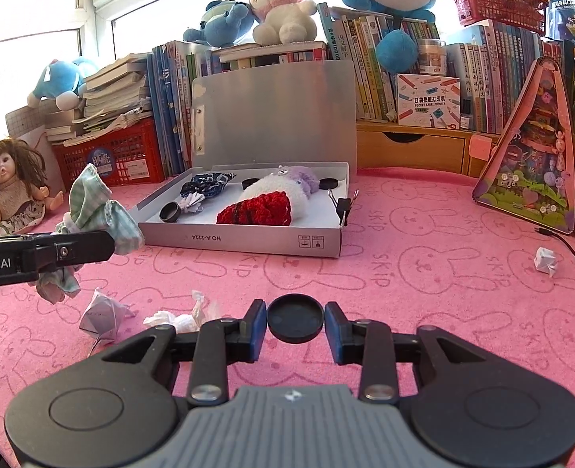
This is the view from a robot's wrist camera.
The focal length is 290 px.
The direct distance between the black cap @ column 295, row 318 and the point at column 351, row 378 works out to 0.08 m.
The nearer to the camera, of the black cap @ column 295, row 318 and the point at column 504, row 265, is the black cap @ column 295, row 318.
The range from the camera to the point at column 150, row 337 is 0.08 m.
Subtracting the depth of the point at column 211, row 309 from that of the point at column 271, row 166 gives 0.25 m.
